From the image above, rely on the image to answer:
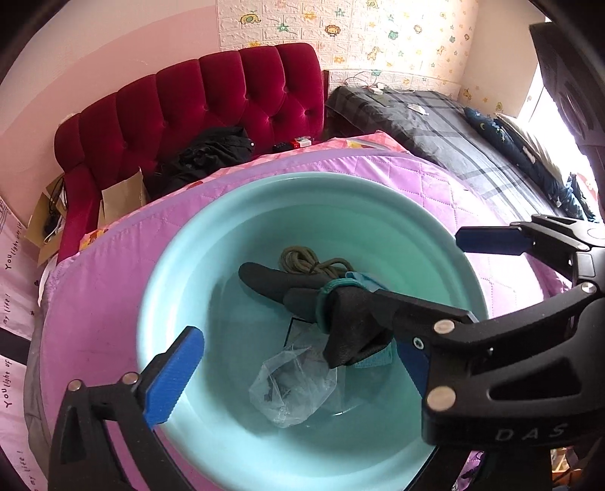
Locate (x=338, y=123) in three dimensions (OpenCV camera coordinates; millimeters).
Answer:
(226, -781, 1134)

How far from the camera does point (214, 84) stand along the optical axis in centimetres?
67.6

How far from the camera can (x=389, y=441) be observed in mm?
133

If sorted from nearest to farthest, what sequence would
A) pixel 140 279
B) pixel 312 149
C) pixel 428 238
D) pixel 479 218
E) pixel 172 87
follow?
1. pixel 428 238
2. pixel 140 279
3. pixel 479 218
4. pixel 312 149
5. pixel 172 87

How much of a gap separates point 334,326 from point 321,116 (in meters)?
1.13

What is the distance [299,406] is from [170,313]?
124 millimetres

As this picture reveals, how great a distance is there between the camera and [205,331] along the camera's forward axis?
7.53 inches

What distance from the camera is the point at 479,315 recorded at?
0.14 m

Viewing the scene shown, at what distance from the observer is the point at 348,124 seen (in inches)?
41.99

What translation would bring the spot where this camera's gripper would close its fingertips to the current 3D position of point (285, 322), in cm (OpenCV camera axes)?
(-1.2, 2.7, 9.9)

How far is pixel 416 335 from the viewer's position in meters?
0.07

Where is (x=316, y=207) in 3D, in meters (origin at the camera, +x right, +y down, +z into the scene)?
(0.017, -0.052, 0.218)

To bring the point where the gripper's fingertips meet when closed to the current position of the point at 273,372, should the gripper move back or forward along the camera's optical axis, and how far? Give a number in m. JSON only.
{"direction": "forward", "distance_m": 0.036}

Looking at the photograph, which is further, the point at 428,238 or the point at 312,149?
the point at 312,149

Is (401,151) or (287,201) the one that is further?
(401,151)

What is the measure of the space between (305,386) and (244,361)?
73mm

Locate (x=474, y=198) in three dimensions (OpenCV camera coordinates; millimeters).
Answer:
(318, -113, 320)

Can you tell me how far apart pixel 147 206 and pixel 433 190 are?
1.569 feet

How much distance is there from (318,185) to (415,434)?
228 millimetres

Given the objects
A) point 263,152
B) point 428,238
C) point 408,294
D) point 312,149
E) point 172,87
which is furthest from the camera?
point 263,152

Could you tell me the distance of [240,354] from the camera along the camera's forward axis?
0.21m

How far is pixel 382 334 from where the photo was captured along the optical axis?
0.16 meters

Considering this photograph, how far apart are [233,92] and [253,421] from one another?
3.350ft

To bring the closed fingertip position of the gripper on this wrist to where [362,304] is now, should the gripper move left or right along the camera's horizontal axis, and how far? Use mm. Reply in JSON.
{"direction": "right", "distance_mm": 44}

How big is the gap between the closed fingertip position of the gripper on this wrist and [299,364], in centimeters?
5.1

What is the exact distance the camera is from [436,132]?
2.893ft

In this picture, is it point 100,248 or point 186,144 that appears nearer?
point 100,248
